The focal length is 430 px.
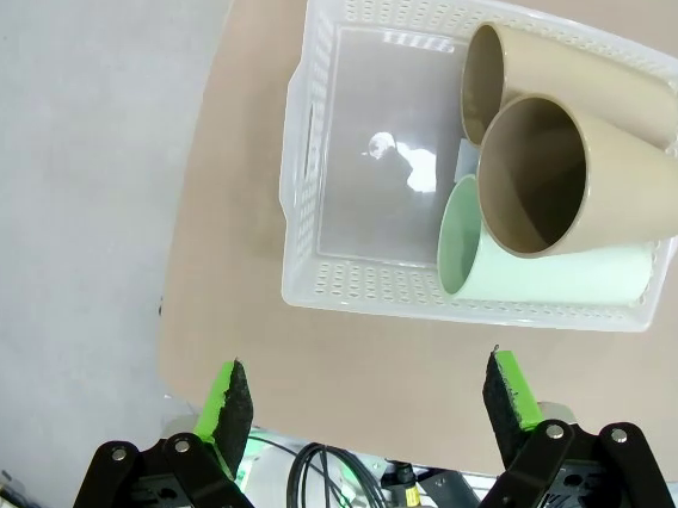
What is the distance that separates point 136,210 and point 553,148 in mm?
1343

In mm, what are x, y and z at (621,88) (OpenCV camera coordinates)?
(193, -114, 237)

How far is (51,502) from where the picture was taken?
180.4 cm

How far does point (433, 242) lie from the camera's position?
1.147 feet

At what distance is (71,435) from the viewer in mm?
1622

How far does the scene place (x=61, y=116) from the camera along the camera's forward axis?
1.239 metres

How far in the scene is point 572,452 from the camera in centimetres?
8.9

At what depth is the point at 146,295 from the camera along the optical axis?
1.391 meters

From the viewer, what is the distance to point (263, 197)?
34.7cm

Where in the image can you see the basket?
[299,174]

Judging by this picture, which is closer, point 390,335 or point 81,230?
point 390,335

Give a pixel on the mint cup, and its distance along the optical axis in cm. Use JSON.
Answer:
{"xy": [547, 279], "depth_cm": 26.7}

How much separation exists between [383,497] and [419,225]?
0.452 meters

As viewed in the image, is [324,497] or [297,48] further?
[324,497]

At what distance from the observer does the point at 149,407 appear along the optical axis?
1.530m

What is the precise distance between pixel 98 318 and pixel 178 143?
2.395ft

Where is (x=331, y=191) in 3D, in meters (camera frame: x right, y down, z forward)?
(-0.006, -0.050, 0.343)

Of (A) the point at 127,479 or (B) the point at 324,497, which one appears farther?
(B) the point at 324,497

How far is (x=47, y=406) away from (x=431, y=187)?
6.682 ft
